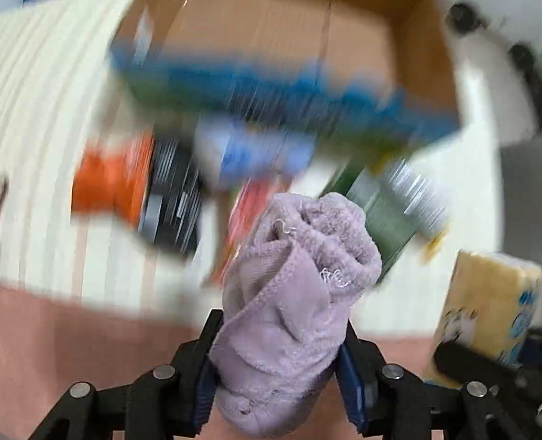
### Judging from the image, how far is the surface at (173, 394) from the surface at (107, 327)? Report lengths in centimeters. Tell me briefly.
Straight line: 18.3cm.

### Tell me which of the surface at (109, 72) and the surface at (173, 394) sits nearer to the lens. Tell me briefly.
Going with the surface at (173, 394).

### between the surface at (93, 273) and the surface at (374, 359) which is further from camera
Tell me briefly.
The surface at (93, 273) is deeper.

